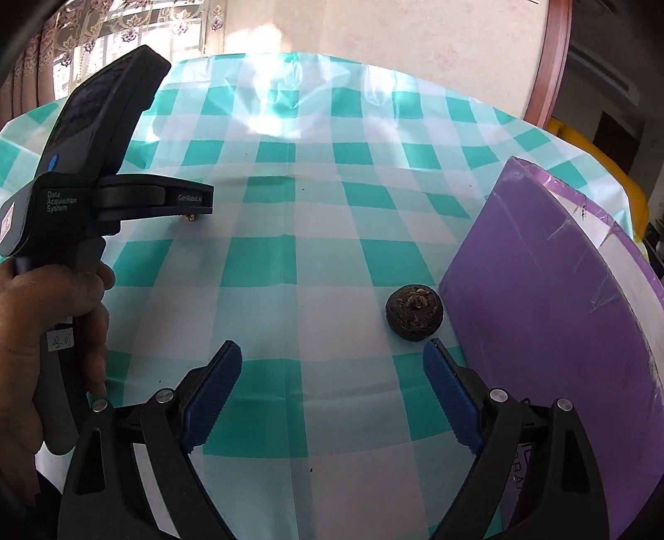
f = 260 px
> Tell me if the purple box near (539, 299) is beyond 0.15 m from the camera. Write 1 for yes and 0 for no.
0
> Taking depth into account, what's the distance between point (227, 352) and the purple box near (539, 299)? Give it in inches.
5.6 in.
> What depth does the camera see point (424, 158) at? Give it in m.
0.363 m.
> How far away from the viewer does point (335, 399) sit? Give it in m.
0.129 m.
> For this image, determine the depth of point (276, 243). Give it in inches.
8.3 in.
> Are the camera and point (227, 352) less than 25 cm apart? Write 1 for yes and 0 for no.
1
